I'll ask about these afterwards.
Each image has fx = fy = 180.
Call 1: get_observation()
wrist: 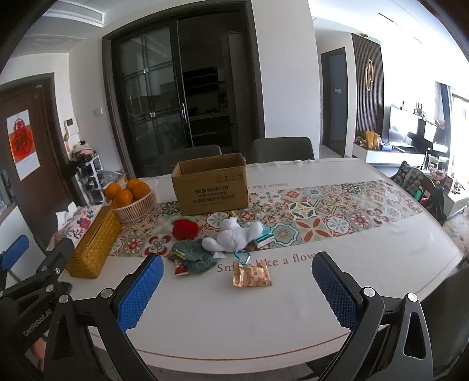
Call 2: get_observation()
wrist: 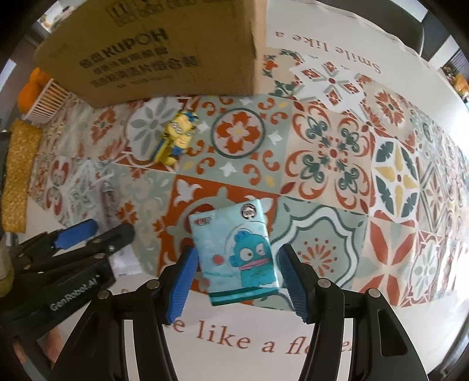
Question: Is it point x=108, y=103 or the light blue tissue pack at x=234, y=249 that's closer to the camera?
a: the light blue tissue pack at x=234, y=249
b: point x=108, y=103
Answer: a

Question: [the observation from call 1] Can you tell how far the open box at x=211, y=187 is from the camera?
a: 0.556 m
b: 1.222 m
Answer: a

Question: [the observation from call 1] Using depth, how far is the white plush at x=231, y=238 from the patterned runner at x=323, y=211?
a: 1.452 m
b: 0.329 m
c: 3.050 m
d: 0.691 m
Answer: b

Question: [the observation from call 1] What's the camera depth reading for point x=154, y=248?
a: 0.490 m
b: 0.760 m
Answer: a

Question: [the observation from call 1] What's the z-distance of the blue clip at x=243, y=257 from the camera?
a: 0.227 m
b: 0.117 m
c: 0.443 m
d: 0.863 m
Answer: c

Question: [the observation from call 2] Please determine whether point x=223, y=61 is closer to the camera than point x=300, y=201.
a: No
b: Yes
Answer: b

